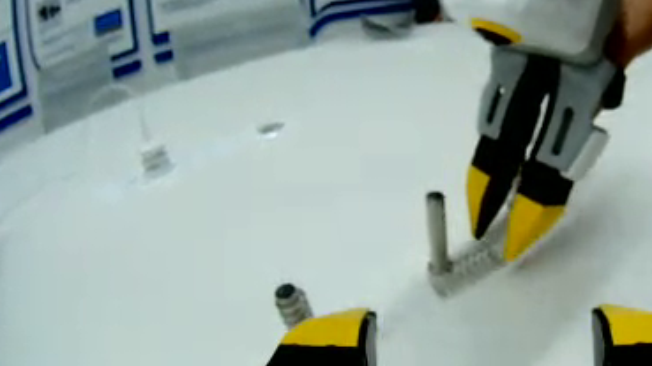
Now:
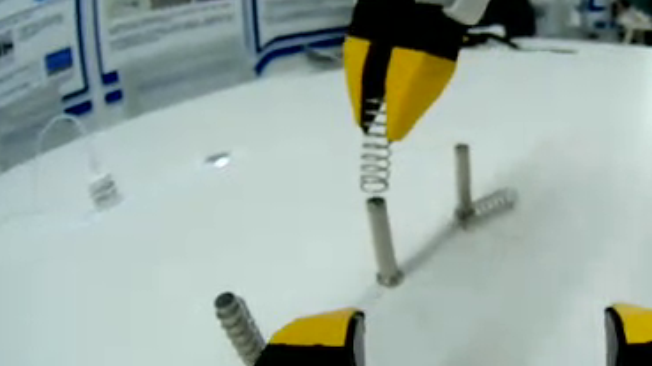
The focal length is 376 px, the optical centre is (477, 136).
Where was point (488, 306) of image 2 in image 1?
[528, 304]
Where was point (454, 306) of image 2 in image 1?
[497, 301]
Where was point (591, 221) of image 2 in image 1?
[632, 227]
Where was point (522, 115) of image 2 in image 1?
hidden
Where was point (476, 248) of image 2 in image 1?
hidden
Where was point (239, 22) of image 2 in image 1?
out of view
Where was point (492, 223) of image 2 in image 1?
hidden
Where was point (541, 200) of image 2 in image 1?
[588, 200]
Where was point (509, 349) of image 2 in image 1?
[543, 347]
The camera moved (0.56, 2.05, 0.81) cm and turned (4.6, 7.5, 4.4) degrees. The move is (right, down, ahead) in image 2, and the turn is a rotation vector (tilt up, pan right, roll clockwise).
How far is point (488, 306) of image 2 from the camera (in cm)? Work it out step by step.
Same point in image 1: (528, 304)
Lens distortion: too large to triangulate
Depth by eye ≈ 19.7 cm
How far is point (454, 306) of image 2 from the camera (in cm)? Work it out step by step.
Same point in image 1: (497, 301)
Lens distortion: too large to triangulate
Depth by eye ≈ 19.7 cm
